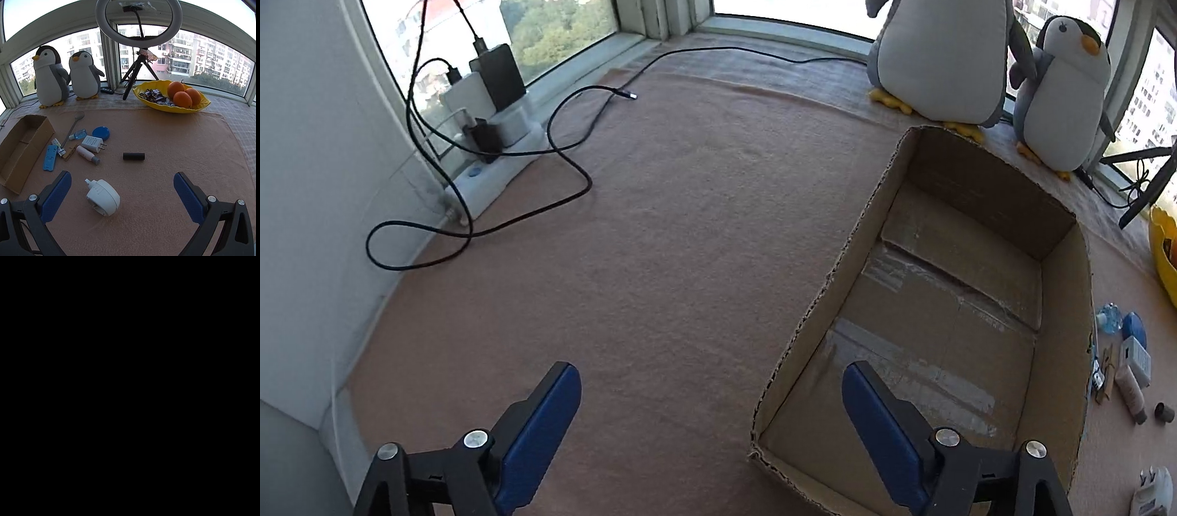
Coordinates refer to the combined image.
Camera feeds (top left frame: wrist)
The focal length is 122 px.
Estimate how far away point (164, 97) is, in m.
0.435
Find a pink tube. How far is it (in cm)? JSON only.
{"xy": [88, 154], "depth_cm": 28.6}
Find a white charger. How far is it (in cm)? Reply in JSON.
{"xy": [93, 143], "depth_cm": 30.1}
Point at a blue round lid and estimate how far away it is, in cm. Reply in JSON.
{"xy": [101, 132], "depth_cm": 34.0}
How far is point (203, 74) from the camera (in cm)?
46.7
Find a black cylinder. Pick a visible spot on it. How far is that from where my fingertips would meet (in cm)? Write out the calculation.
Where the fingertips would meet: pixel (123, 170), depth ~ 12.9 cm
Black cylinder: pixel (133, 156), depth ~ 28.1 cm
Forward = object depth - fingertip depth = 28.1 - 12.9 = 15.2 cm
Right of the fingertips ~ 2.6 cm
Down from the fingertips ~ 0.8 cm
Straight-line distance = sqrt(forward**2 + right**2 + down**2) = sqrt(15.2**2 + 2.6**2 + 0.8**2) = 15.4 cm
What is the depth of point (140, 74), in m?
0.535
